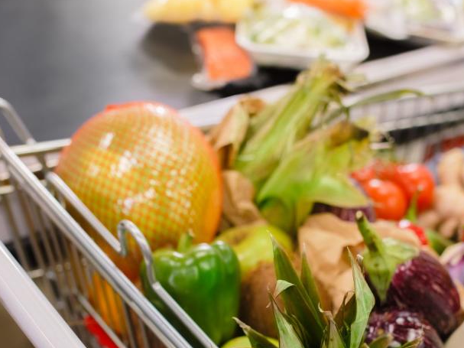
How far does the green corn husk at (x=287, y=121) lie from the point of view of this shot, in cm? The green corn husk at (x=287, y=121) sits 109.2 cm from the camera.
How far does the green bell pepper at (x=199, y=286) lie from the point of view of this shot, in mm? The camera is separated from the green bell pepper at (x=199, y=286) by 925 mm.
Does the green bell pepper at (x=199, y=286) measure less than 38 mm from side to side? no
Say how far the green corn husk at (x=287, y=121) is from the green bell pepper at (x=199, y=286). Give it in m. Going straight from the green corn husk at (x=287, y=121) to the green bell pepper at (x=199, y=286) covers 0.252 m.
